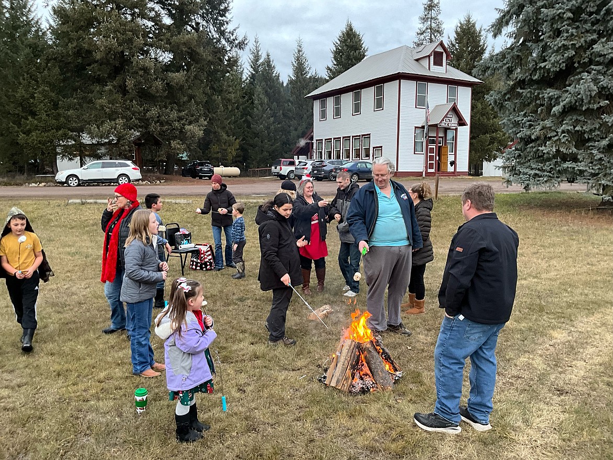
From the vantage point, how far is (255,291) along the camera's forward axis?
767cm

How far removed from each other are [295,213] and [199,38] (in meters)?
26.5

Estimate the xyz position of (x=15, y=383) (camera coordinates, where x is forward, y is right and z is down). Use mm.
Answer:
(4424, -2813, 1480)

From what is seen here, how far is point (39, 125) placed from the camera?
27.7 m

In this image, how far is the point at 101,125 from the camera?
2671 centimetres

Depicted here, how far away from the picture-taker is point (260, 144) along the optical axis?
151 ft

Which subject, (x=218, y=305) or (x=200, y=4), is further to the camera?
(x=200, y=4)

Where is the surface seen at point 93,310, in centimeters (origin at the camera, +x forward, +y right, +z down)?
(676, -314, 118)

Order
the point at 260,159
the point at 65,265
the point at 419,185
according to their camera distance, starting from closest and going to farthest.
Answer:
the point at 419,185
the point at 65,265
the point at 260,159

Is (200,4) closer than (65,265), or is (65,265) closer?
(65,265)

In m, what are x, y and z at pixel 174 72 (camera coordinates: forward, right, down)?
(29.82, -8.61, -10.28)

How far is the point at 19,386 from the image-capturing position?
14.4ft

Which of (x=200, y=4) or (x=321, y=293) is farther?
(x=200, y=4)

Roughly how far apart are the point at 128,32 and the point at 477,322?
28.3m

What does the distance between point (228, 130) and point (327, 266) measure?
109 feet

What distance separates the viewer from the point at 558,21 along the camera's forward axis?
13208mm

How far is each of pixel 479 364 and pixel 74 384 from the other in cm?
371

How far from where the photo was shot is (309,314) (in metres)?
6.40

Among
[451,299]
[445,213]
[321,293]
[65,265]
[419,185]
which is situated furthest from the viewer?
[445,213]

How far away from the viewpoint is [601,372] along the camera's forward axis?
4.62 m

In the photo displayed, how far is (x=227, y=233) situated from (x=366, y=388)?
5.44 m

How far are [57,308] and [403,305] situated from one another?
5126 mm

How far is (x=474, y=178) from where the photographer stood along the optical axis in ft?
96.6
